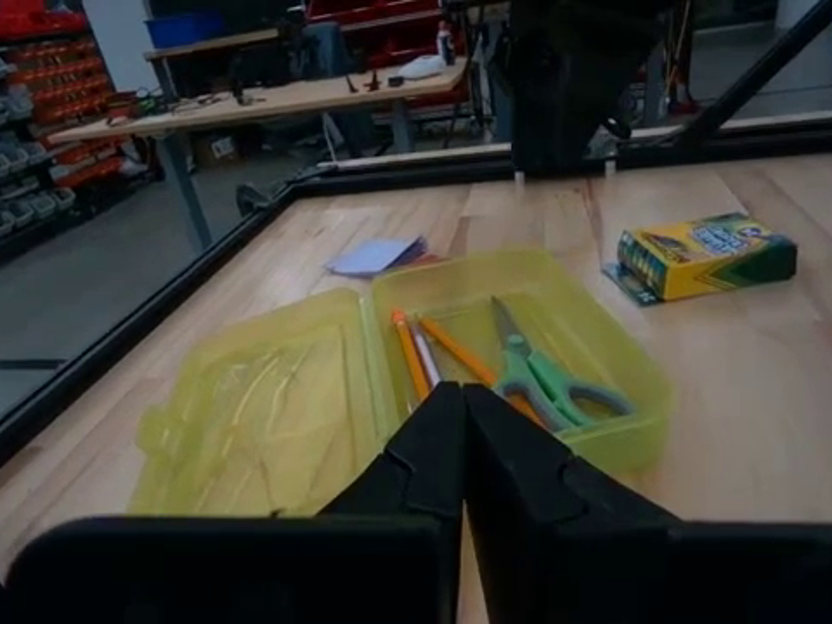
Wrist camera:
Input: With 6 inches more along my pointing direction, would I still be short of the green scissors? Answer yes or no.
Output: yes
Input: What distance separates the yellow case @ [288, 406] from the camera?
Output: 14.5 inches
Input: In the left-right direction, how far is the yellow case @ [288, 406] from the fingers?
Output: left by 3.8 inches
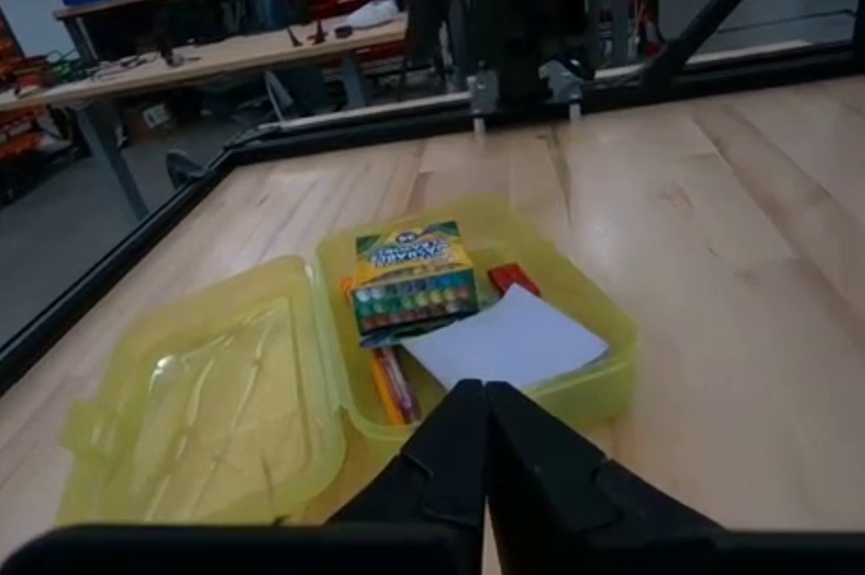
Input: With 20 inches more along my pointing direction, would I still be short of the crayon box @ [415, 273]? Answer yes or no.
Output: no
Input: In the left-right direction, how far is the crayon box from the fingers?
Output: left by 0.9 inches
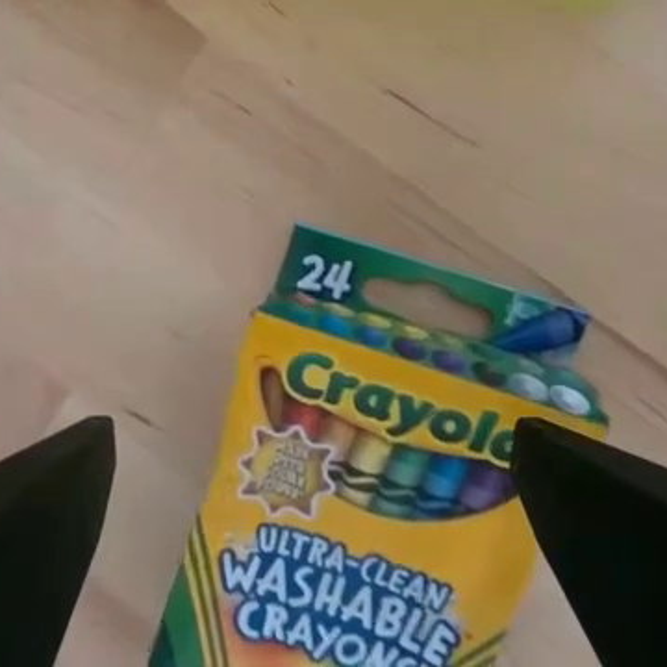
Input: In the left-right direction, how far is the green-yellow crayon box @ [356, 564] from the fingers?
Output: right by 0.4 inches
